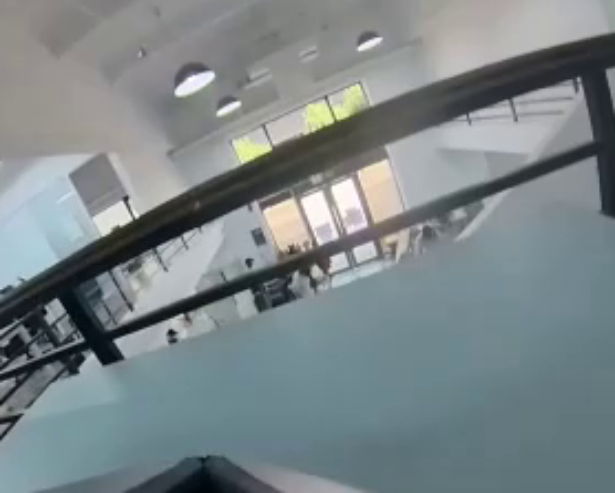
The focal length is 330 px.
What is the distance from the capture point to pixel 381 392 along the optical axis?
1.122ft

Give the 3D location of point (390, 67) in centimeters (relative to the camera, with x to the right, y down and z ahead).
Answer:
(174.5, -350.6, 653.5)

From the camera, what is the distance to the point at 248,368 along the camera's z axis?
0.46m

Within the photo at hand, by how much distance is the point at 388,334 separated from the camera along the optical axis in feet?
1.42

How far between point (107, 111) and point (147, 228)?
4.87 metres

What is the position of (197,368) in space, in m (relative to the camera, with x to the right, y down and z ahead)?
(-0.174, 0.201, 0.503)

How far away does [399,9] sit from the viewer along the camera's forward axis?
582.3cm

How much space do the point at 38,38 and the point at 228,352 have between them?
4692 millimetres

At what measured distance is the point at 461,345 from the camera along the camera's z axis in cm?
37.0

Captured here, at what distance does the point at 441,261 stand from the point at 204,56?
6180mm

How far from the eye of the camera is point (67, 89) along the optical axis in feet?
11.13

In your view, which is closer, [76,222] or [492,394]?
[492,394]

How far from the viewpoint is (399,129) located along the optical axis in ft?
2.20

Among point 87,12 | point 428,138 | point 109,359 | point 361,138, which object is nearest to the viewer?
point 361,138

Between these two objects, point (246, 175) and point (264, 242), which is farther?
point (264, 242)

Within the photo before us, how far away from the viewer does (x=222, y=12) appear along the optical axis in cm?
452.3

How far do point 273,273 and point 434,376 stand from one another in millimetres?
467

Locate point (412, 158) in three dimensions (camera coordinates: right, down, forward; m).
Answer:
(2.237, -1.857, 7.252)

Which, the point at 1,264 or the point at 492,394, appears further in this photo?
the point at 1,264

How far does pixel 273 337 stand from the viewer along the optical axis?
0.53 m

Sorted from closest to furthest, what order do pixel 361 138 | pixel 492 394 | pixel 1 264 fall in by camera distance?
pixel 492 394 < pixel 361 138 < pixel 1 264

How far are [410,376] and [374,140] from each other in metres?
0.47

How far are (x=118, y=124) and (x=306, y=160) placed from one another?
511.3 cm
